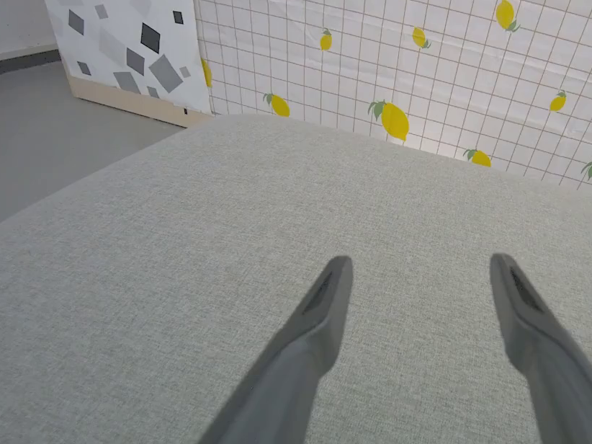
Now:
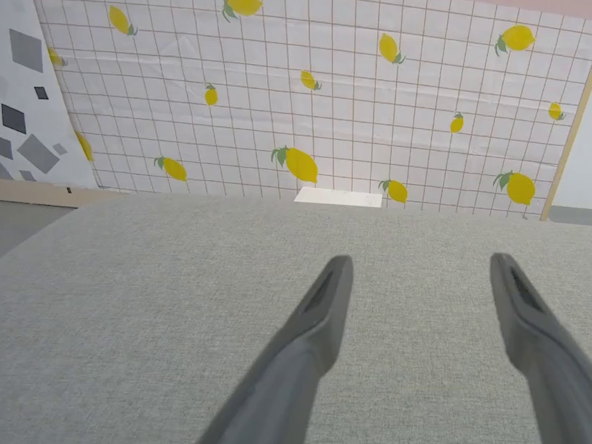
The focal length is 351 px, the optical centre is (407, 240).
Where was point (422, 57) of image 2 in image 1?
[537, 28]
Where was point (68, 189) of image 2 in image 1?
[185, 110]
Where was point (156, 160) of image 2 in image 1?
[266, 95]
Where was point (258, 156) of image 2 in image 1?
[356, 106]
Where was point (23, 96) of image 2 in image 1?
[162, 18]
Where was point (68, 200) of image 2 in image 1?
[182, 120]
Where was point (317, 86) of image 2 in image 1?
[427, 45]
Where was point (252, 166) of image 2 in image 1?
[349, 115]
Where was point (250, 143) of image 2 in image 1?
[352, 92]
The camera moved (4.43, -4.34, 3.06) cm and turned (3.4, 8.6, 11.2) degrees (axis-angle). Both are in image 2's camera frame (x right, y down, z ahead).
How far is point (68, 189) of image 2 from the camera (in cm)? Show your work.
Same point in image 1: (185, 110)
Lens distortion: too large to triangulate
Depth by eye ~ 95.2 cm
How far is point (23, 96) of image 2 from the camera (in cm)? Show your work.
Same point in image 1: (162, 18)
Lens distortion: too large to triangulate
Depth by eye ~ 80.7 cm
